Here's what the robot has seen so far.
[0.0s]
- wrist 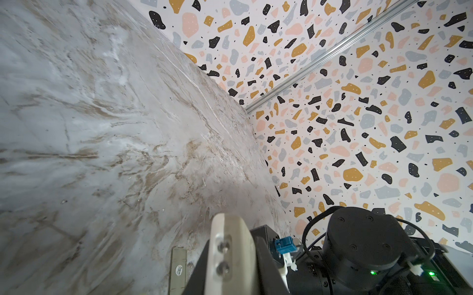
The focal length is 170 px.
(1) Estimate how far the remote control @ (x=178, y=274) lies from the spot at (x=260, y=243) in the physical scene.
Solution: About 7.2 in
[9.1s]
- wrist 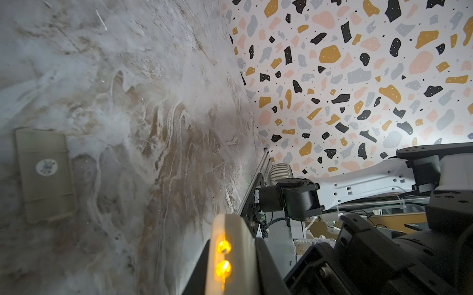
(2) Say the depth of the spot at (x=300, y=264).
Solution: About 5.2 in
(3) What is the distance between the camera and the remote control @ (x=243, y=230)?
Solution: About 3.0 in
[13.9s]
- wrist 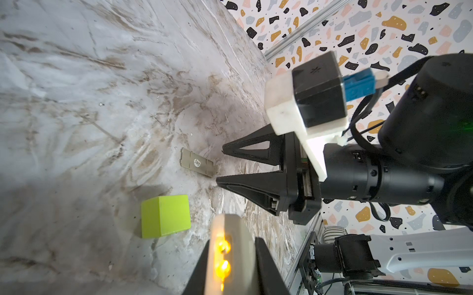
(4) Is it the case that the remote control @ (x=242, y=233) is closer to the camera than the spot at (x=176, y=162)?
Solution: Yes
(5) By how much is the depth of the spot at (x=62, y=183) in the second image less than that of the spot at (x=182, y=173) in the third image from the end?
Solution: 7.0 in
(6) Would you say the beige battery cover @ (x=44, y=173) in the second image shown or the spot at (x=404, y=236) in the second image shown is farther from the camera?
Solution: The spot at (x=404, y=236) in the second image shown
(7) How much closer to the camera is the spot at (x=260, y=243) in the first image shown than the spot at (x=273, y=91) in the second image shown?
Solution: 22.7 in
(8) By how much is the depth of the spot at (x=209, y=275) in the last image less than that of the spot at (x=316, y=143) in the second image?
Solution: 24.2 in
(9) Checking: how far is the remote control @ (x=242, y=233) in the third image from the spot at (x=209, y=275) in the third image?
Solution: About 0.7 in
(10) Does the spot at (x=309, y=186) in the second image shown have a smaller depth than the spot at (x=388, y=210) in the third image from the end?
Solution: Yes
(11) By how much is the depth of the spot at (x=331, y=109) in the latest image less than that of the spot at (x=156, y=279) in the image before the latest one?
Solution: 2.5 in
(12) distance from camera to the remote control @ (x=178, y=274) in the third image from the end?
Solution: About 8.3 in
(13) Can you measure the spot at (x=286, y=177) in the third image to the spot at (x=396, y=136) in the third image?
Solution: About 3.5 in
